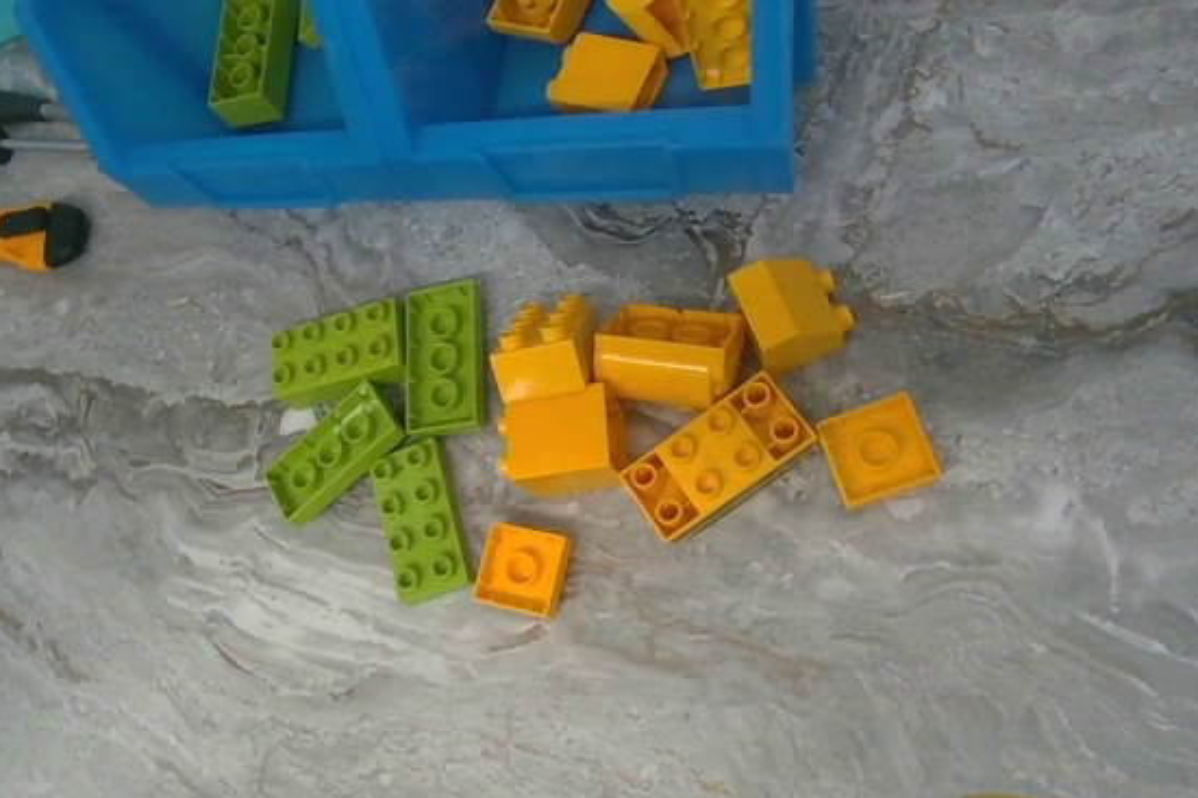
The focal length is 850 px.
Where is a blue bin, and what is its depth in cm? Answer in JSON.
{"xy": [416, 103], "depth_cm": 32.4}
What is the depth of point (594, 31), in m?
0.367
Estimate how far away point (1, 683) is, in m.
0.425
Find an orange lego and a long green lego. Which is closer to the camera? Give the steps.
Orange lego: pixel (879, 455), depth ≈ 28.9 cm
Long green lego: pixel (325, 357), depth ≈ 36.8 cm
Depths: 28.9 < 36.8
Closer: orange lego
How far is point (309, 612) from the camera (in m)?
0.369
